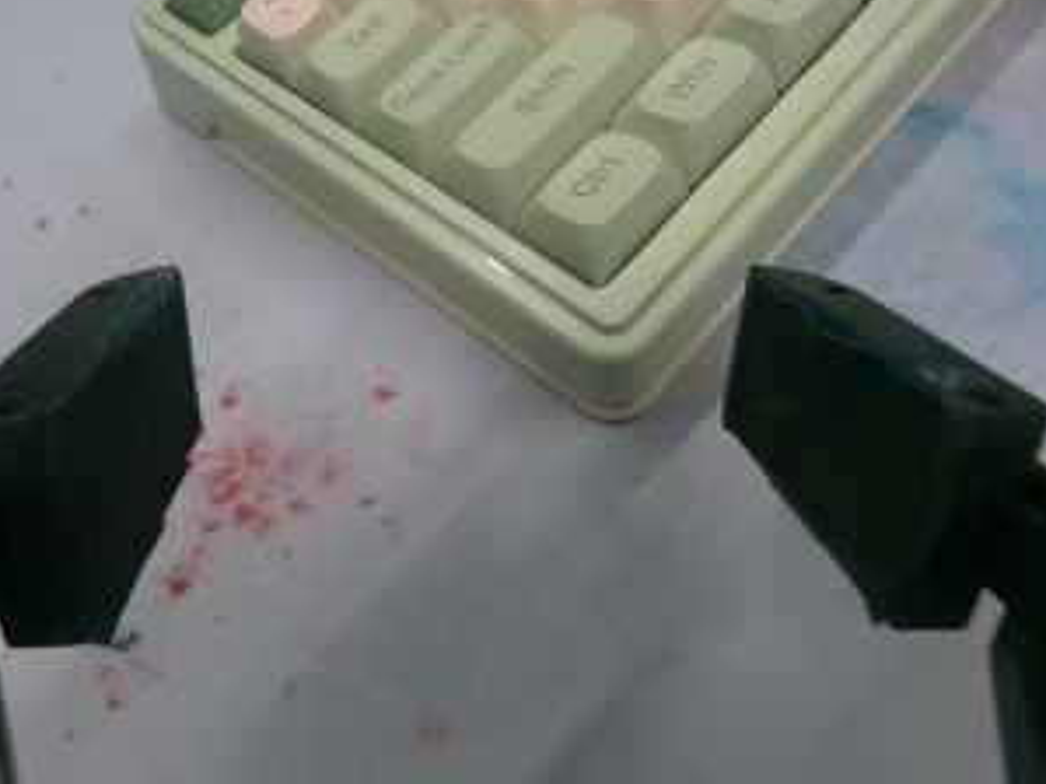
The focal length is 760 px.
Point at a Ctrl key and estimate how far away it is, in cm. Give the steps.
Location: (606, 201)
Edge pixels: (552, 261), (652, 149)
Size in the image = √((652 − 552)² + (261 − 149)²) = 150 px
True size ≈ 2.2 cm
Distance = focal length × true size / size in the image = 760 × 2.2 / 150 = 11.1 cm
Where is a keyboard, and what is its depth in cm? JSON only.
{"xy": [568, 124], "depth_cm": 12.3}
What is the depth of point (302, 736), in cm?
11.8
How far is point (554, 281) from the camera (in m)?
0.12
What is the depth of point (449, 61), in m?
0.13
